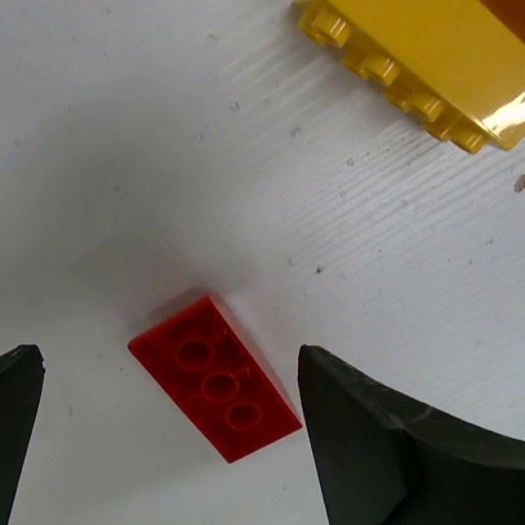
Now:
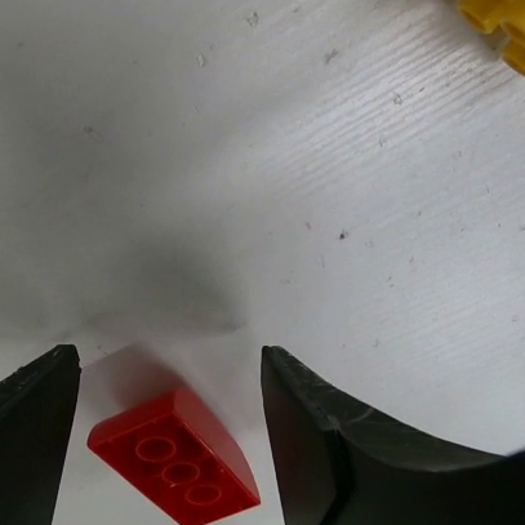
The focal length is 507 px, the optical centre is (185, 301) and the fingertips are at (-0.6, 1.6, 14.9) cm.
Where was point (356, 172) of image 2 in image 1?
[325, 217]
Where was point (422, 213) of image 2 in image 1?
[383, 250]
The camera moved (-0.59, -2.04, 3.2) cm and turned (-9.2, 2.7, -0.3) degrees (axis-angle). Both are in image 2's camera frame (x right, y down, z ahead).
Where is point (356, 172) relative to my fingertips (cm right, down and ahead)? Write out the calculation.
In image 1: (325, 217)
Lens distortion: small
Without the rotation = (325, 217) rotated by (9.2, -2.7, 0.3) degrees = (305, 133)
Shift in x = 305 - 356 = -51 px
Pixels from centre = 305 - 185 = 120 px
Depth = (focal length * move right - pixels from centre * move ahead) / shift = (507 * (-0.59) - 120 * 3.2) / (-51) = (-299.13 - 384) / (-51) = -683.13 / (-51) = 13.4 cm
Right of the camera = (x - centre x) * depth / focal length = (356 - 185) * 13.4 / 507 = 4.5 cm
Down from the camera = (y - centre y) * depth / focal length = (172 - 301) * 13.4 / 507 = -3.4 cm
Offset = (right, down, depth) - fingertips = (4.5, -3.4, 13.4) - (-0.6, 1.6, 14.9) = (5.1, -5.0, -1.5) cm
Would closing now pinch that exact spot? no
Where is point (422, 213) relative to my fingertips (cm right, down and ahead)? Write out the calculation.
In image 1: (383, 250)
Lens distortion: small
Without the rotation = (383, 250) rotated by (9.2, -2.7, 0.3) degrees = (362, 168)
Shift in x = 362 - 422 = -60 px
Pixels from centre = 362 - 185 = 177 px
Depth = (focal length * move right - pixels from centre * move ahead) / shift = (507 * (-0.59) - 177 * 3.2) / (-60) = (-299.13 - 566.4) / (-60) = -865.53 / (-60) = 14.4 cm
Right of the camera = (x - centre x) * depth / focal length = (422 - 185) * 14.4 / 507 = 6.7 cm
Down from the camera = (y - centre y) * depth / focal length = (213 - 301) * 14.4 / 507 = -2.5 cm
Offset = (right, down, depth) - fingertips = (6.7, -2.5, 14.4) - (-0.6, 1.6, 14.9) = (7.3, -4.1, -0.5) cm
Would closing now pinch that exact spot? no
